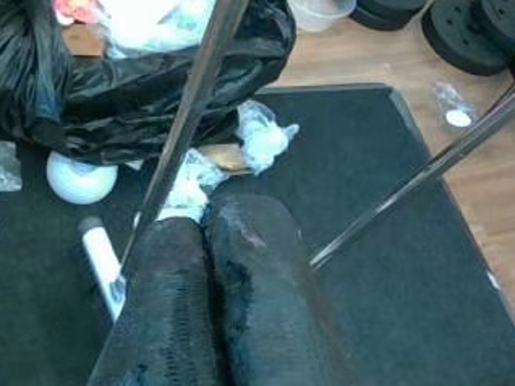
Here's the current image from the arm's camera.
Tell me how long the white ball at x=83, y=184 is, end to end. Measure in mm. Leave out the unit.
90
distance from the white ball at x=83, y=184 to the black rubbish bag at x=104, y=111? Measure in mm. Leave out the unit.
107
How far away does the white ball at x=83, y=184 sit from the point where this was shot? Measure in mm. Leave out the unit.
897
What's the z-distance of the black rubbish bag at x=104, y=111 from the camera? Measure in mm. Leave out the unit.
874
